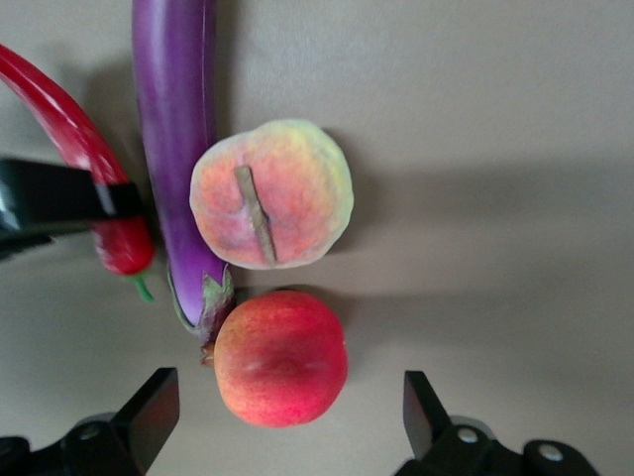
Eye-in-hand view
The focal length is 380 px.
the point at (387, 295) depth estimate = 245 mm
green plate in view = No
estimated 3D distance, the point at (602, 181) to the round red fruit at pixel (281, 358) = 195 mm
